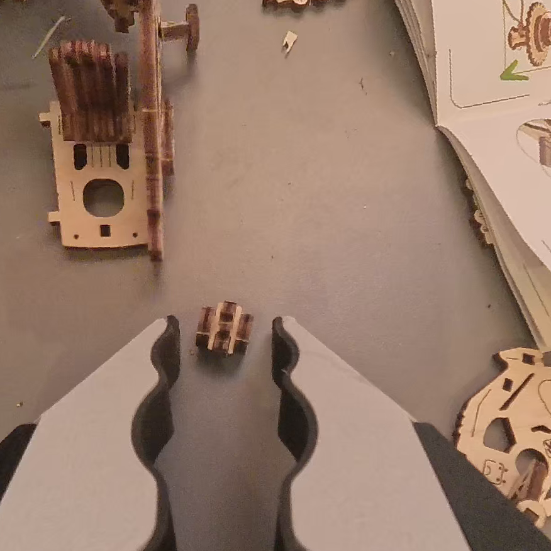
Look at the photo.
Say the depth of the surface at (534,32). Reply in plain English.

Somewhere near 8.1 inches.

How far away from the viewer does the surface at (112,11) sit? Reply in plain English.

It's roughly 6.1 inches from the lens.

Need depth of the surface at (384,502) from the camera. Reply in plain English.

Roughly 2.9 inches from the viewpoint.

What distance is there between the surface at (112,11) and the surface at (534,32)? Reply in plain English.

About 5.6 inches, straight-line.

How much further from the lens than the surface at (156,347) is the surface at (295,242)? Reply in plain English.

About 2.4 inches further away.

